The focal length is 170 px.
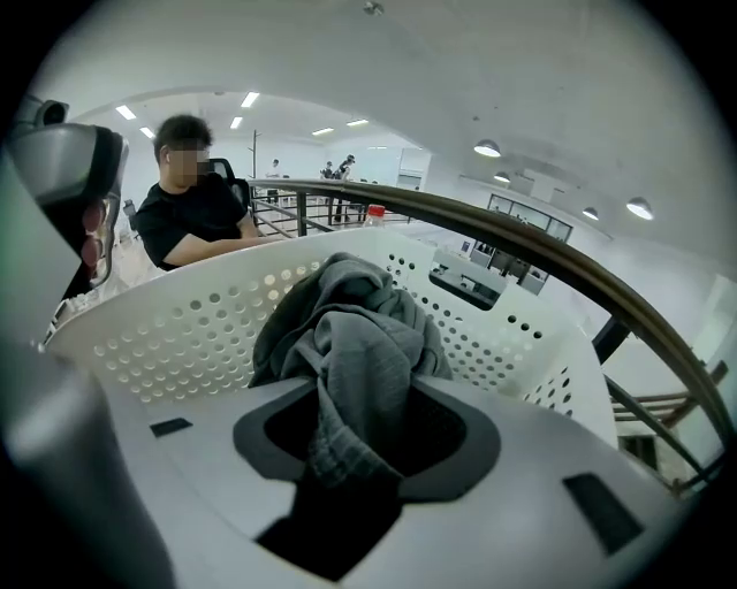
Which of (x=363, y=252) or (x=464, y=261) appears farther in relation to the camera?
(x=363, y=252)

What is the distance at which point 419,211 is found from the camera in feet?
1.502

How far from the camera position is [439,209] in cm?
41.4

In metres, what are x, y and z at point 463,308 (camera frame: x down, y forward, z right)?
(0.021, 0.186, 0.110)

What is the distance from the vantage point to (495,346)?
0.553 feet

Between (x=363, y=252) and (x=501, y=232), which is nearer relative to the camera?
(x=363, y=252)

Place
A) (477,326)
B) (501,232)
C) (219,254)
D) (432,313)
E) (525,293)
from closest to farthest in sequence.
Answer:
(525,293)
(477,326)
(432,313)
(501,232)
(219,254)

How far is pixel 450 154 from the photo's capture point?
380.4 cm

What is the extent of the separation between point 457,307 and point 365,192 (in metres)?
0.536

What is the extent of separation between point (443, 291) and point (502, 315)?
0.072 meters

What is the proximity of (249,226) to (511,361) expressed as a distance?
0.973 metres

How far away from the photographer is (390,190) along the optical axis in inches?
19.55

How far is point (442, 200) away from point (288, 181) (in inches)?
38.45

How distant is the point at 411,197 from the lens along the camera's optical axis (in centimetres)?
45.6

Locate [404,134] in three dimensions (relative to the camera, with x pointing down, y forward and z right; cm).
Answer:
(-314.9, 272.2, 71.8)

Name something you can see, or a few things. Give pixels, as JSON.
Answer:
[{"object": "basket wall", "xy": [173, 335]}]

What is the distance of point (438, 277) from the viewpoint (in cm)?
19.8

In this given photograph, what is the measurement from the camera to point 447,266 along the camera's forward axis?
187 millimetres
